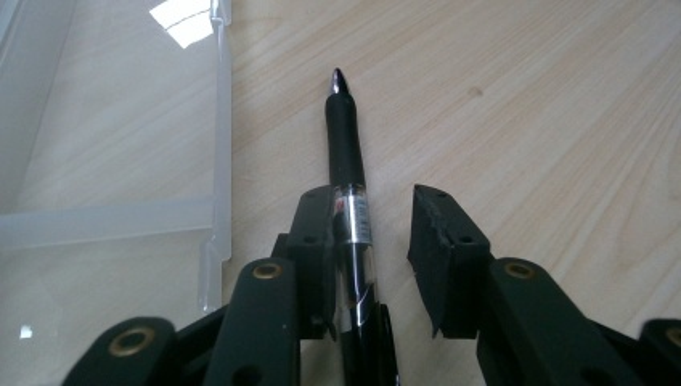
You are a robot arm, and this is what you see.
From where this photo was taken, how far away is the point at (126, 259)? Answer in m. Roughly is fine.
Around 0.11 m

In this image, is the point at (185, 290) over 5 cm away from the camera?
Yes

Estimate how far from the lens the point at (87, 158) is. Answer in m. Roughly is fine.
Around 0.12 m

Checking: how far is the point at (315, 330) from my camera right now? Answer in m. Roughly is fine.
Around 0.07 m

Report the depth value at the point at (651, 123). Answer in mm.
Around 147 mm

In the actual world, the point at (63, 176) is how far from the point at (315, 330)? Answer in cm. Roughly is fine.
Around 11 cm

